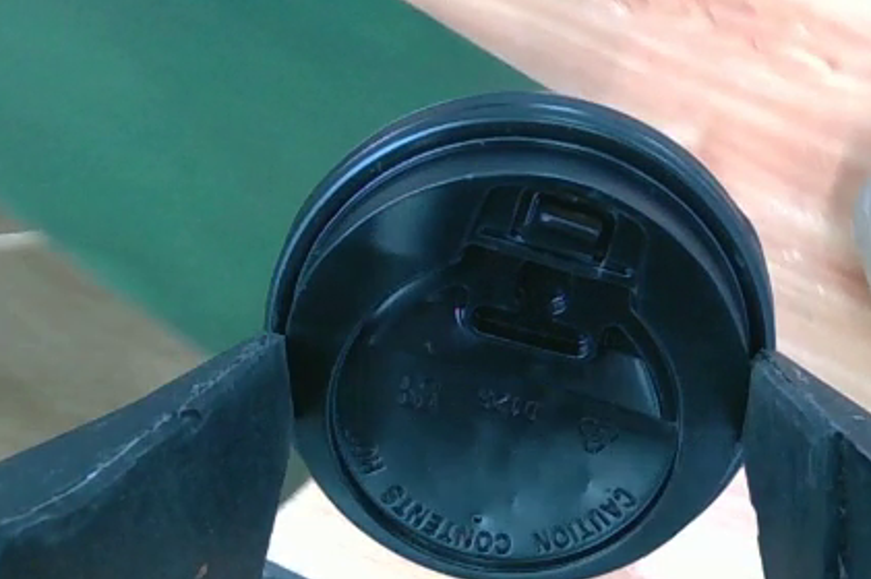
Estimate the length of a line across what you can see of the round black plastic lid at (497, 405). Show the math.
True size ≈ 8.2 cm
Edge pixels: (453, 575), (577, 102)
Size in the image = √((577 − 453)² + (575 − 102)²) = 489 px
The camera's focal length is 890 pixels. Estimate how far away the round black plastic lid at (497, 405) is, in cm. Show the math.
Distance from the camera = focal length × true size ÷ size in the image = 890 × 8.2 ÷ 489 = 14.9 cm
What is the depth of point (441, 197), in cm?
13.1
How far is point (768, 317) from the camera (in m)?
0.14
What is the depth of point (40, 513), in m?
0.08
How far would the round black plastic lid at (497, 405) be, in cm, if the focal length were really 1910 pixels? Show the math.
Distance from the camera = focal length × true size ÷ size in the image = 1910 × 8.2 ÷ 489 = 32.0 cm
